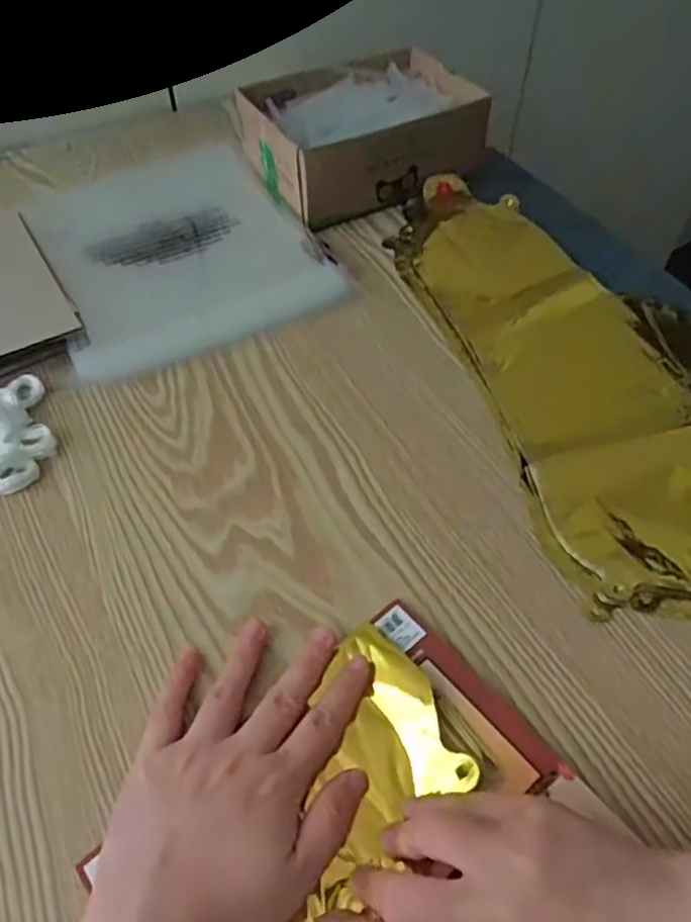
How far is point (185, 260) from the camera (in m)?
0.527
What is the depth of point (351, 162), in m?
0.562
